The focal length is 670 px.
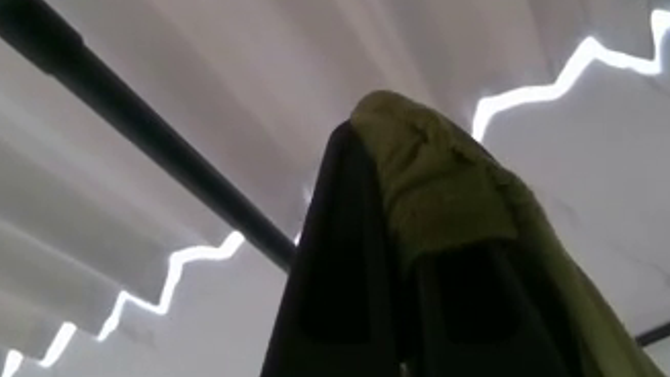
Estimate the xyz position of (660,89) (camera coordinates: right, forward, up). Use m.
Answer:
(0.653, 1.322, 0.201)

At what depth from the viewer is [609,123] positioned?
133.1 centimetres

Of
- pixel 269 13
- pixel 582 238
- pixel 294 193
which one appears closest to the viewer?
pixel 269 13

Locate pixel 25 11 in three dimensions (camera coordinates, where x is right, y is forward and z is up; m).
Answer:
(-0.136, 0.285, 0.078)

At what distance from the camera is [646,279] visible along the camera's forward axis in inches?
46.23

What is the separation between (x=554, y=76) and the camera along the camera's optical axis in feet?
4.548

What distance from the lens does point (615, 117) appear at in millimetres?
1332

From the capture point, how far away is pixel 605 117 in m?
1.340

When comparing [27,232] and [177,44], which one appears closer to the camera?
[177,44]

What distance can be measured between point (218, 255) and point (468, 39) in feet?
2.461

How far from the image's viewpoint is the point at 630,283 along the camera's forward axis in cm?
118.1

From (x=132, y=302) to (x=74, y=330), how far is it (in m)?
0.171

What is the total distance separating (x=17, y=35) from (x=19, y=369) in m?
1.590

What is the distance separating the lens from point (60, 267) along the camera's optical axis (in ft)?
4.728

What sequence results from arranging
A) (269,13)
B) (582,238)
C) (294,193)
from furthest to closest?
(294,193)
(582,238)
(269,13)

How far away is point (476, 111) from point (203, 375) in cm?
81.4

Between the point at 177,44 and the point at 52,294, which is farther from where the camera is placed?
the point at 52,294

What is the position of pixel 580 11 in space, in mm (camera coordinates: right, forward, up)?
(482, 1283, 349)

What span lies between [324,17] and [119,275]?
2.565 feet

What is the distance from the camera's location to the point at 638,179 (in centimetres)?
125.6

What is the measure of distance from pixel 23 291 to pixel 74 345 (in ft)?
0.746

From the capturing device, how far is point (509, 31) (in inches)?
49.72

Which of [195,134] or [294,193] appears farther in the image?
[294,193]
